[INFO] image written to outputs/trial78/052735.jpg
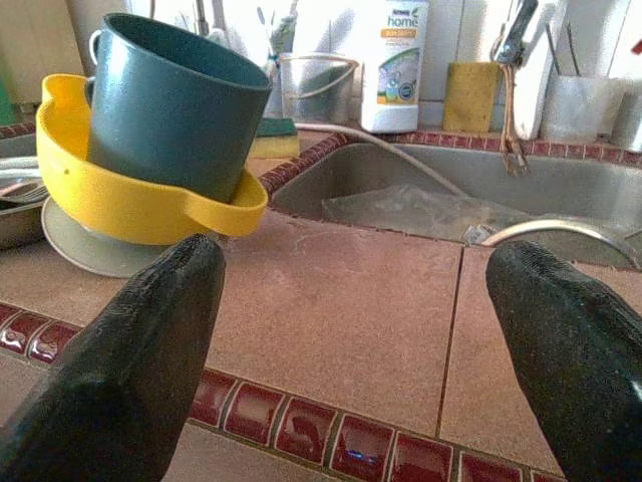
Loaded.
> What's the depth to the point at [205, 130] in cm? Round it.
Approximately 18 centimetres.
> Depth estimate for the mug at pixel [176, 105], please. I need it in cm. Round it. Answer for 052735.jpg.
Approximately 17 centimetres.
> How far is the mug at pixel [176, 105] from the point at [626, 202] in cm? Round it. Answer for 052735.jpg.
Approximately 49 centimetres.
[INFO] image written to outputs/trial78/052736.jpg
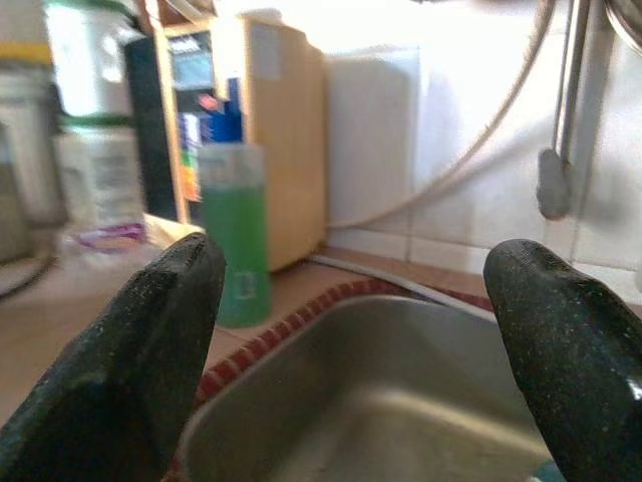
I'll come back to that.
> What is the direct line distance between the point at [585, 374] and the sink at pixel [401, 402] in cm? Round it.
Approximately 45 centimetres.
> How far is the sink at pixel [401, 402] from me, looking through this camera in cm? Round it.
Approximately 47 centimetres.
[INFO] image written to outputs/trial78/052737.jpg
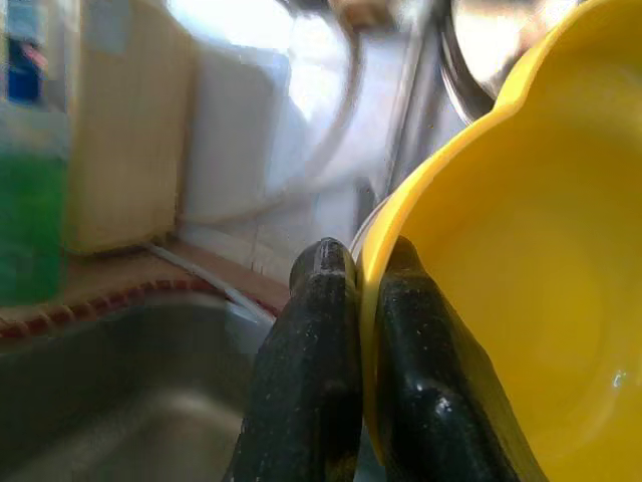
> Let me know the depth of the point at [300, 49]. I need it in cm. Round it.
Approximately 46 centimetres.
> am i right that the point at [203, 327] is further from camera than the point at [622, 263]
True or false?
True.
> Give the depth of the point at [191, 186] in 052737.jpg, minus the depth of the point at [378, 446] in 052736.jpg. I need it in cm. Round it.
10 centimetres.
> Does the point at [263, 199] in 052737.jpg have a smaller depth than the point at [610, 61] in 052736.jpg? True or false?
False.
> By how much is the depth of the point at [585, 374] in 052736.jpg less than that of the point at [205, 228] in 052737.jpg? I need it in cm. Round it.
48 centimetres.
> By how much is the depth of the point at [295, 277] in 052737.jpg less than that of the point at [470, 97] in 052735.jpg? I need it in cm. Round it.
46 centimetres.
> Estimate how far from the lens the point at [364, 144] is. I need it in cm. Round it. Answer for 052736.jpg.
Approximately 53 centimetres.
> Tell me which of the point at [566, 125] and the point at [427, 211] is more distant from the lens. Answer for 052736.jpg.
The point at [427, 211].
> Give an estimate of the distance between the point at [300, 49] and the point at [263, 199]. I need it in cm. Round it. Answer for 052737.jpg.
Approximately 18 centimetres.
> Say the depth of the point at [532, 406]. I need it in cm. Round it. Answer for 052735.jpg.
Approximately 8 centimetres.
